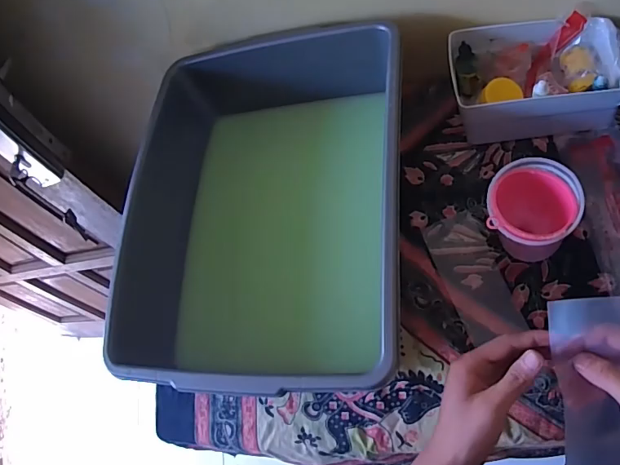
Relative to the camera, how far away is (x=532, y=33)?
50.2 cm

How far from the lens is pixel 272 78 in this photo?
608 mm

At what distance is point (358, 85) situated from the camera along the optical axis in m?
0.590

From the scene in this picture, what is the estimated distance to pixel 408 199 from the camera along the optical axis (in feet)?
1.793

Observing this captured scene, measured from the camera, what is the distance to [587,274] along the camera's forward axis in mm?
452

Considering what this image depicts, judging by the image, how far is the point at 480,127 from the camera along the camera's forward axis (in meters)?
0.508

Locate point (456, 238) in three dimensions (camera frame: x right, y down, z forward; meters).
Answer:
(0.155, 0.006, 0.514)

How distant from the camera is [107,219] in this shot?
0.765 metres

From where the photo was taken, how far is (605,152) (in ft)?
1.596

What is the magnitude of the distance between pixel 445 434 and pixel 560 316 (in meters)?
0.126

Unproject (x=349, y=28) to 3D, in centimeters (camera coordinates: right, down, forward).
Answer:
(3.3, -22.4, 52.3)

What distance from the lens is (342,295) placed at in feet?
1.687

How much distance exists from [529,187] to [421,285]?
14.8cm

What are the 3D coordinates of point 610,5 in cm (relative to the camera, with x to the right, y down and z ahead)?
(32.1, -26.7, 45.1)
